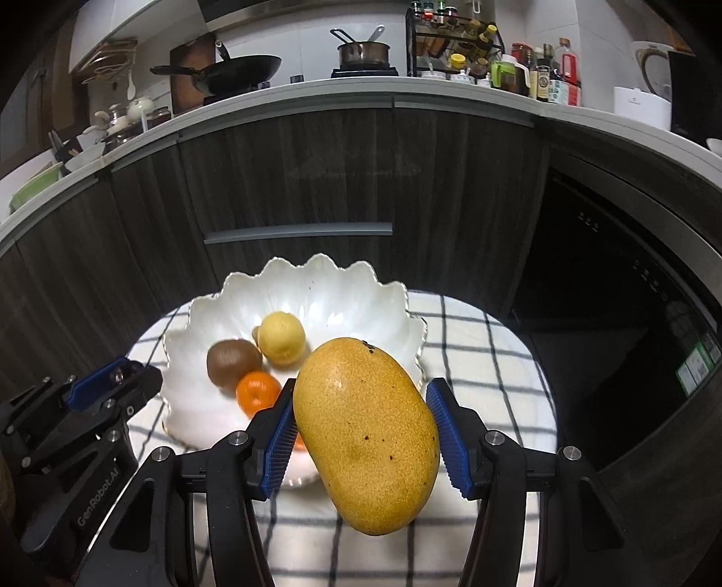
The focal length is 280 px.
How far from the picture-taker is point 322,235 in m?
0.745

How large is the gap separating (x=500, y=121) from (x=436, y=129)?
168mm

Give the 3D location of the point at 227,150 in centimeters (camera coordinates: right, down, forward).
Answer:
(-36.4, -42.3, 58.1)

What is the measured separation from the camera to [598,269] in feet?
1.307

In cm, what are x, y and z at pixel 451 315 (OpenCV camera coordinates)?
(11.9, 0.8, 37.1)

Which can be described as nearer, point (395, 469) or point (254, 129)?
point (395, 469)

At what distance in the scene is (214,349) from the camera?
0.860 ft

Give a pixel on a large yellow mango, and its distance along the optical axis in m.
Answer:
(367, 434), 0.084 m

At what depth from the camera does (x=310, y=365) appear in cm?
10.2

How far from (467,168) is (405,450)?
0.696m

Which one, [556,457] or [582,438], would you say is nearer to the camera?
[556,457]

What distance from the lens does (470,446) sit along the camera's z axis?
0.238 feet

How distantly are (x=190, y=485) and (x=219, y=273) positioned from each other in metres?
0.921

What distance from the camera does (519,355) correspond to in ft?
1.026

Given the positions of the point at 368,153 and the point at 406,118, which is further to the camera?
the point at 368,153

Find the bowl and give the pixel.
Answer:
(217, 307)

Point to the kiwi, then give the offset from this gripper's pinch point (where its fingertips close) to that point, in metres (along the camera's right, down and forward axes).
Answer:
[233, 364], offset (-0.134, 0.018, 0.126)

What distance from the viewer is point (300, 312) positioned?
14.47 inches

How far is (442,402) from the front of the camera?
97 mm

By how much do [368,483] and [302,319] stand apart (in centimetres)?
30.3

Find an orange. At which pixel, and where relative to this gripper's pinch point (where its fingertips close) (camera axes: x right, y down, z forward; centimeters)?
[257,392], offset (-10.1, 4.0, 10.9)
